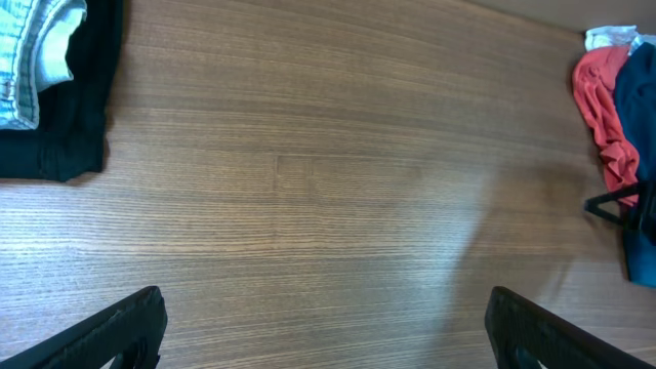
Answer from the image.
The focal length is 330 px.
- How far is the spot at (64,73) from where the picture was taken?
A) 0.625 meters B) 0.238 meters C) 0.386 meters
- B)
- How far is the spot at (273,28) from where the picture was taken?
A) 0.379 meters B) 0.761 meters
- A)
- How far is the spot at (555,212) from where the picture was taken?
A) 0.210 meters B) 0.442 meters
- B)
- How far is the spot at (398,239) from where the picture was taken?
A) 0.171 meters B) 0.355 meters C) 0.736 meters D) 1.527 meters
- B)
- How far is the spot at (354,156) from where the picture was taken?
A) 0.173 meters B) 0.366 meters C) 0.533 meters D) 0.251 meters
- B)
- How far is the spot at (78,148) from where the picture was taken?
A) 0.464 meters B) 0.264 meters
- B)
